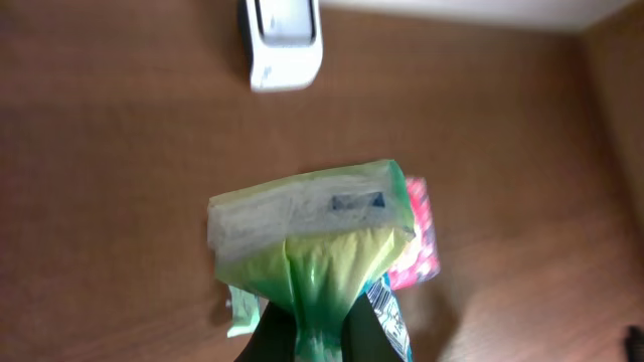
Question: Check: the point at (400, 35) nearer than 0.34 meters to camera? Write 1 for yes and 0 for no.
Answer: 0

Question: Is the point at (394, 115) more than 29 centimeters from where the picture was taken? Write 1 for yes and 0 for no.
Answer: 1

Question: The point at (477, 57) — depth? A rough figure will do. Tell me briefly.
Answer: From the lens, the point at (477, 57) is about 63 centimeters away.

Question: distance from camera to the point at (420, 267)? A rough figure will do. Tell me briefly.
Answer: Seen from the camera, the point at (420, 267) lies at a depth of 41 centimeters.

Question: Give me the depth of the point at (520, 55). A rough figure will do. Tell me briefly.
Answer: The estimated depth of the point at (520, 55) from the camera is 69 centimeters.

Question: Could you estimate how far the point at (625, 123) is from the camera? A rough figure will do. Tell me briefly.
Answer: Looking through the camera, the point at (625, 123) is about 76 centimeters away.

